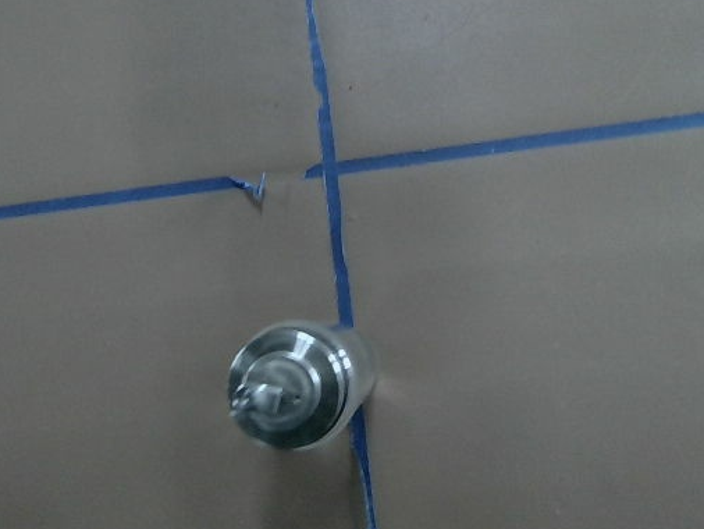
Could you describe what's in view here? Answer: A shiny, silvery cylindrical container with a small fitting on top is seen from above on a plain grey-brown surface. Blue strips of tape cross the surface, and one strip has a gap with a curled, torn end.
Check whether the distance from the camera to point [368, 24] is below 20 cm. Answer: No
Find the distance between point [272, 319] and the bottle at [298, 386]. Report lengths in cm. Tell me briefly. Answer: Roughly 17.8 cm in a straight line.
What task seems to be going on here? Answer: Unclear, possibly handling the metallic container
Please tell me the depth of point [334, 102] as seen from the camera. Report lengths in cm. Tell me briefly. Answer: Roughly 45.7 cm.
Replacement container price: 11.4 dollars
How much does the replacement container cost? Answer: The replacement container costs 11.4 dollars.
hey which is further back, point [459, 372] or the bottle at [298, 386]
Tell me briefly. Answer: Point [459, 372] is more distant.
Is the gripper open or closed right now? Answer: No gripper fingers are visible in this photo, so I can't tell whether it is open or closed.
